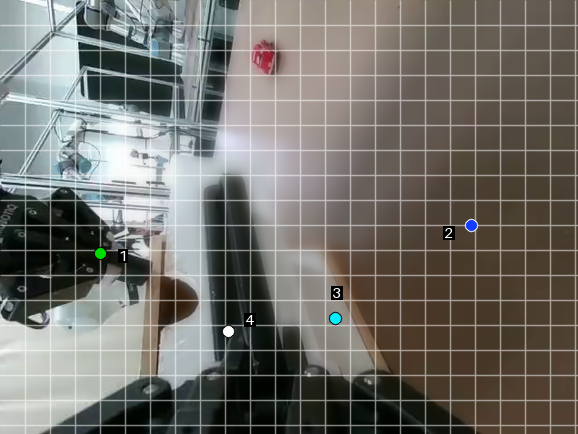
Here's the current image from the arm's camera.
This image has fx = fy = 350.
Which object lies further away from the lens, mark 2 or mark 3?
Mark 3
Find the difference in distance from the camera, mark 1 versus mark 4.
11.7 cm
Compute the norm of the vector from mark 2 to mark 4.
17.8 cm
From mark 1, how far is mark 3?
21.9 cm
